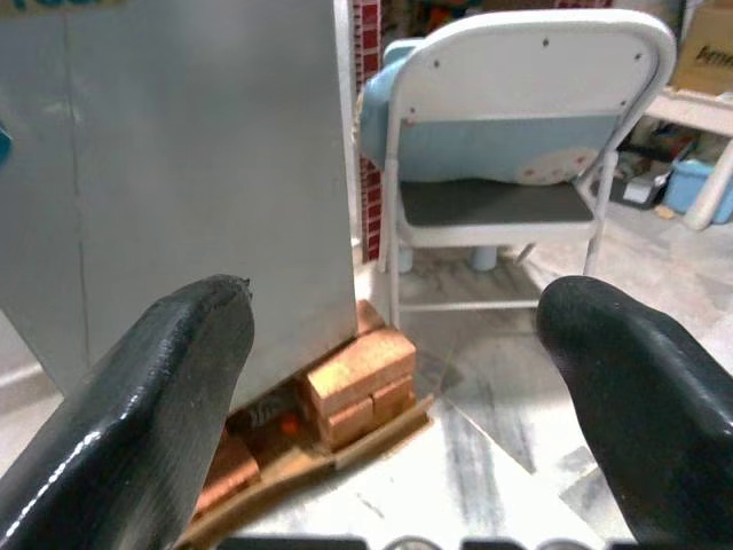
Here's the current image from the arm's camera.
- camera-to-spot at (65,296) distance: 511 mm
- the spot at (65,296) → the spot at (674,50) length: 845 mm
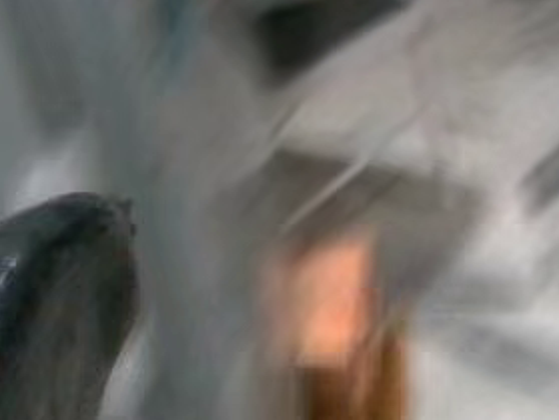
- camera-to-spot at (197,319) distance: 415 mm
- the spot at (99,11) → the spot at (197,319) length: 166 mm
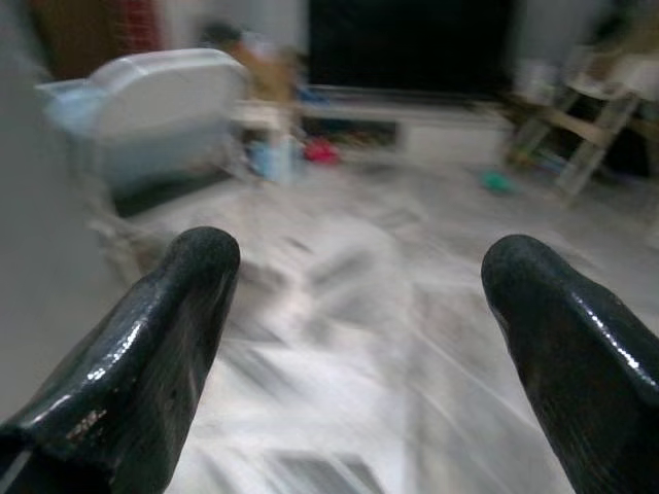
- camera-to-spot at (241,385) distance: 1036 mm
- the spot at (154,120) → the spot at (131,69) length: 133 mm
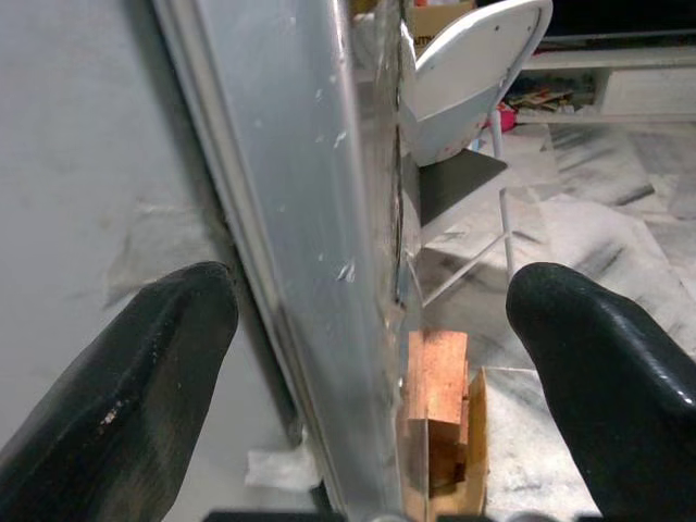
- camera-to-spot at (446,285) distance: 946 mm
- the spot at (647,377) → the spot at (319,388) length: 106 mm
